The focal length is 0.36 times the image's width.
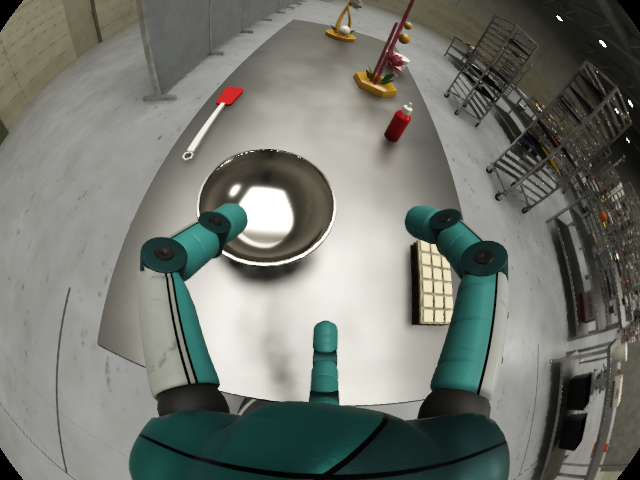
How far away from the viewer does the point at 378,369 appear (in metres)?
0.31

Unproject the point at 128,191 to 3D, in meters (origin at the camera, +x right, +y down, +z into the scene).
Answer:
(-1.341, -0.340, 1.195)

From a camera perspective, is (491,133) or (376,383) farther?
(491,133)

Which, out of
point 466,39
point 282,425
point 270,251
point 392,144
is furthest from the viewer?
point 466,39

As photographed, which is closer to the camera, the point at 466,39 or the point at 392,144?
the point at 392,144

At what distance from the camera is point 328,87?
603mm

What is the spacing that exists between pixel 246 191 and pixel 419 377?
0.44 metres

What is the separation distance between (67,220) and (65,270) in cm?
41.8

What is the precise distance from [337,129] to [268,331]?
1.527 ft

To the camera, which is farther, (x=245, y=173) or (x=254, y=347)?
(x=245, y=173)

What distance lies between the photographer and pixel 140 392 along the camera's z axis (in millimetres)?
760

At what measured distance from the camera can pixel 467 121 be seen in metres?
2.70

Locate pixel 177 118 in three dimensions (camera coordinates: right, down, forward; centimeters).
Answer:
(-124.6, -106.2, 154.6)

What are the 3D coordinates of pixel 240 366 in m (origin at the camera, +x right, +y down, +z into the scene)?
(-0.111, 0.177, 0.276)

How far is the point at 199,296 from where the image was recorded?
0.30 meters

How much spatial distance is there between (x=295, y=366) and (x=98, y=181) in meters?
2.01

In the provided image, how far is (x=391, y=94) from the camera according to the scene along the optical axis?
65.5cm

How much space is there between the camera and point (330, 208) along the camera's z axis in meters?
0.33

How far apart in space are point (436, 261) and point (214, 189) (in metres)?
0.39

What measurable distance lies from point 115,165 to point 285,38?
1574 mm

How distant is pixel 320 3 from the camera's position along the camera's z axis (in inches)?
218.89

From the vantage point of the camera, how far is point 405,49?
3.89 meters

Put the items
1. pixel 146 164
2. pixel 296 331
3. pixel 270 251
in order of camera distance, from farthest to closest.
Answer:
1. pixel 146 164
2. pixel 270 251
3. pixel 296 331
